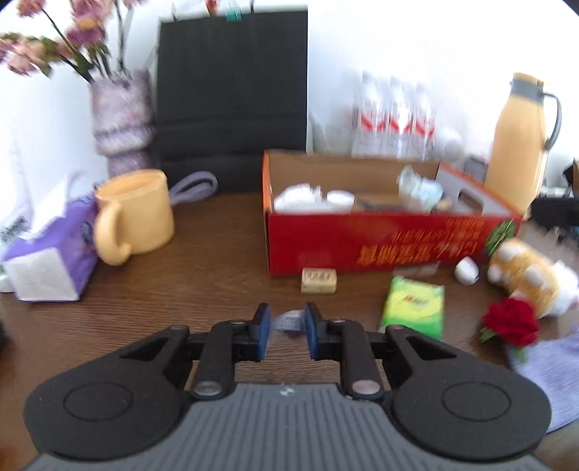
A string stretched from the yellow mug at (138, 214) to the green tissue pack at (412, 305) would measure 29.7 centimetres.
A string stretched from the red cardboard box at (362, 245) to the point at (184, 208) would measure 29.0 centimetres.
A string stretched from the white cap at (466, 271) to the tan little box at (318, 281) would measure 17.0 centimetres.
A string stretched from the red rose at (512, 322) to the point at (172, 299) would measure 30.8 centimetres.
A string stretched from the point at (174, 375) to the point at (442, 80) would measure 71.0 centimetres.
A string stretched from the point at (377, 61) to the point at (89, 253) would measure 61.3 centimetres.
